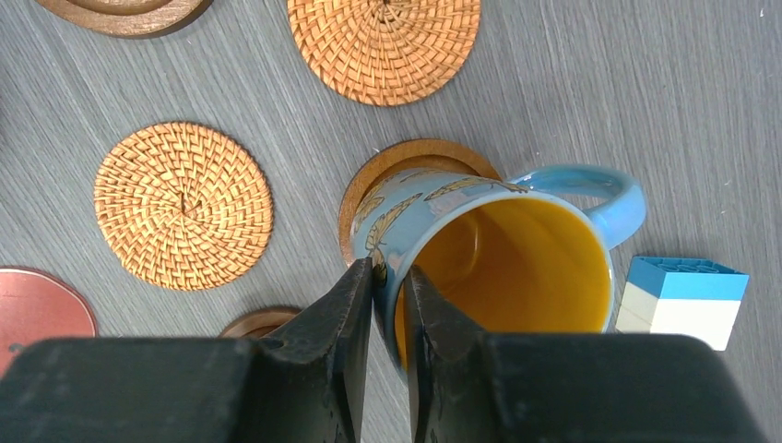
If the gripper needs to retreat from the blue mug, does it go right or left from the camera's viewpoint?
left

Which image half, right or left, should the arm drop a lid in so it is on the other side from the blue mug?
left

